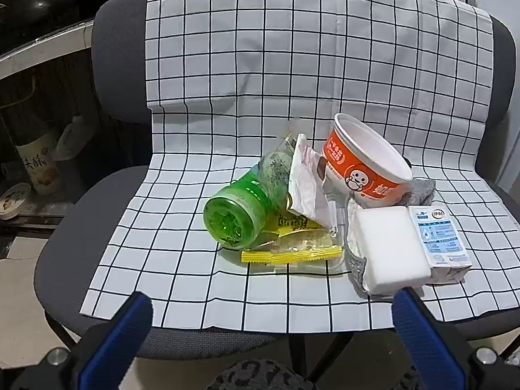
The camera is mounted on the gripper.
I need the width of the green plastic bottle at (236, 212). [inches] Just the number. 3.2
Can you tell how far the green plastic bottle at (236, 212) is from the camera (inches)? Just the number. 12.5
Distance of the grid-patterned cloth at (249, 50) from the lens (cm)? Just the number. 46.3
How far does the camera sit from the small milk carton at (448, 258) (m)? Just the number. 0.323
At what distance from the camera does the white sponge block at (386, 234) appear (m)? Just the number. 0.333
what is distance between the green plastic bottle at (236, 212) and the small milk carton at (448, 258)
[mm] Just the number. 265
